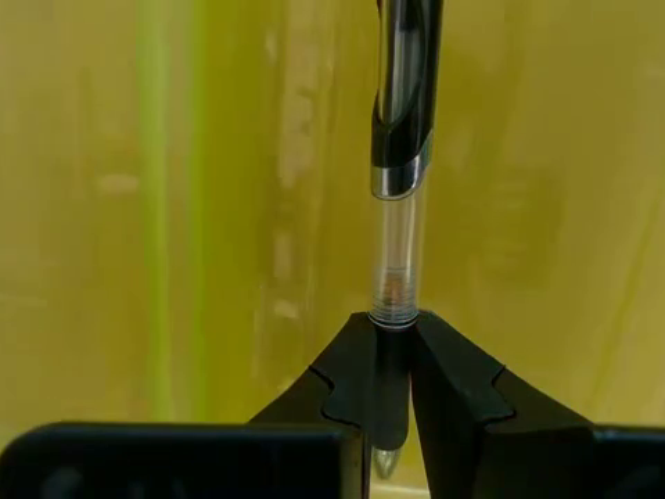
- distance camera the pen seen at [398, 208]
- 0.091 metres
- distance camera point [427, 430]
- 0.077 metres
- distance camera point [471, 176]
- 0.116 metres
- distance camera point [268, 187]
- 0.117 metres
